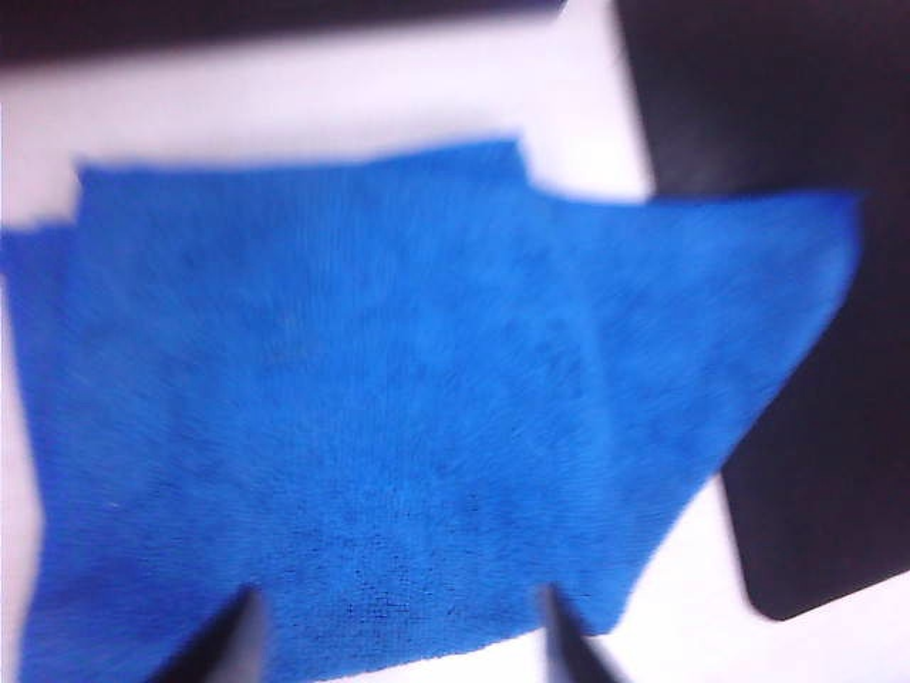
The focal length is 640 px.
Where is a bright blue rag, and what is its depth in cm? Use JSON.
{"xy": [405, 392], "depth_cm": 21.2}
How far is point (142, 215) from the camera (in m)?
0.204
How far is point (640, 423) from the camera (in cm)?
24.5
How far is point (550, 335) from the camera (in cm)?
22.5
